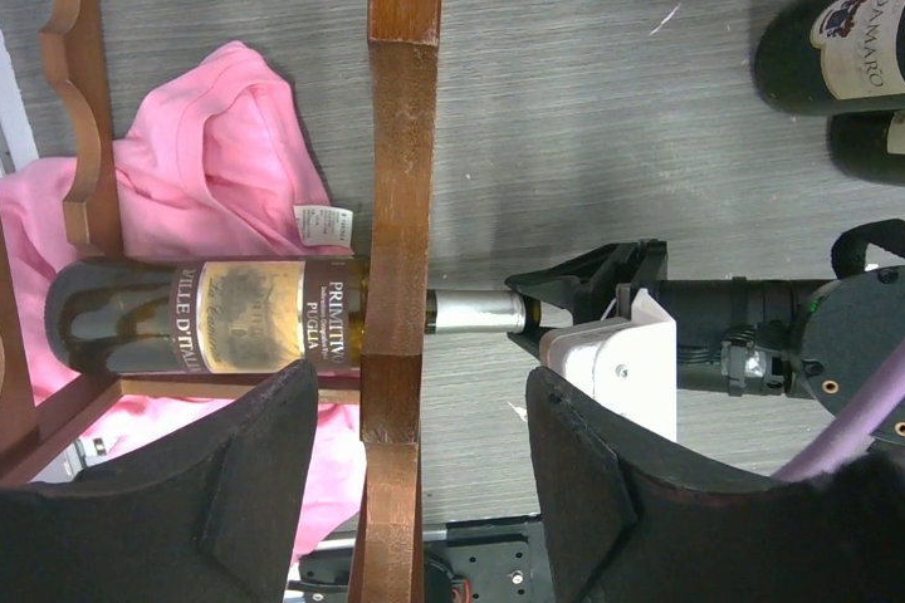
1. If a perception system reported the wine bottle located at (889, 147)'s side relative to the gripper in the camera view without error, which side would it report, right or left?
right
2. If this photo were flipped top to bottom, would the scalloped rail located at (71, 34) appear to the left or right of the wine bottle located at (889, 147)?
left
